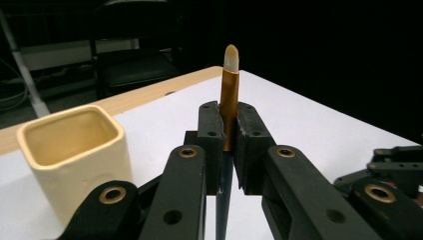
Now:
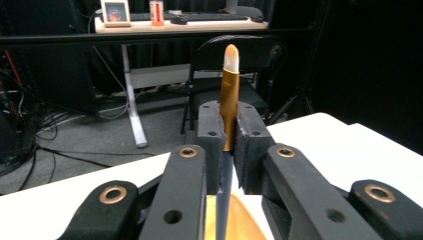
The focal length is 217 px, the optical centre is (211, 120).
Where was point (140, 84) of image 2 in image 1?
[37, 65]
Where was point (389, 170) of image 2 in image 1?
[260, 99]
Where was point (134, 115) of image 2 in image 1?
[37, 102]
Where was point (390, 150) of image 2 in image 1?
[264, 86]
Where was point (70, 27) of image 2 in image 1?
out of view
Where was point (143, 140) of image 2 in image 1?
hidden
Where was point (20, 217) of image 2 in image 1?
out of view
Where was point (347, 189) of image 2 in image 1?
hidden
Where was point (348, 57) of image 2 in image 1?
[246, 22]
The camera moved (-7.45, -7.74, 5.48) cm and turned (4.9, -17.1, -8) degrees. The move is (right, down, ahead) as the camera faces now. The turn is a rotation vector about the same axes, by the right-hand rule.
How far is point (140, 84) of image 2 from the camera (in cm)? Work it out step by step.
In image 1: (37, 65)
Lens distortion: small
Without the rotation = (37, 65) rotated by (-4.9, 17.1, 8) degrees = (133, 76)
Disparity in y = 76 - 84 = -8 px, too small to triangulate
Depth ~ 161.7 cm
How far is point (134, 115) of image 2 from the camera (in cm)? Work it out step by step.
In image 1: (37, 102)
Lens distortion: small
Without the rotation = (37, 102) rotated by (-4.9, 17.1, 8) degrees = (128, 106)
Disparity in y = 106 - 115 = -9 px, too small to triangulate
Depth ~ 164.3 cm
